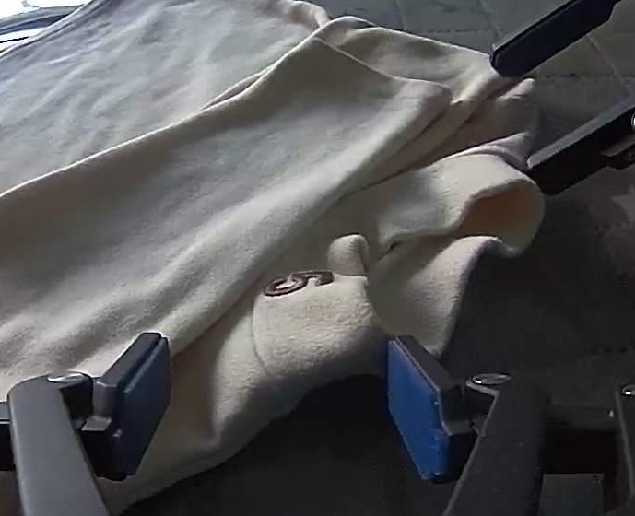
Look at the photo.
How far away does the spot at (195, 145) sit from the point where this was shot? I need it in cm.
27.1
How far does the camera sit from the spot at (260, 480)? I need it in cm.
17.8
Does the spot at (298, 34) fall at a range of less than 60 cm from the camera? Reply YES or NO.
YES
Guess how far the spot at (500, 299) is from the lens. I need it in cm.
22.0
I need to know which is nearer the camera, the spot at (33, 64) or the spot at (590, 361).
spot at (590, 361)
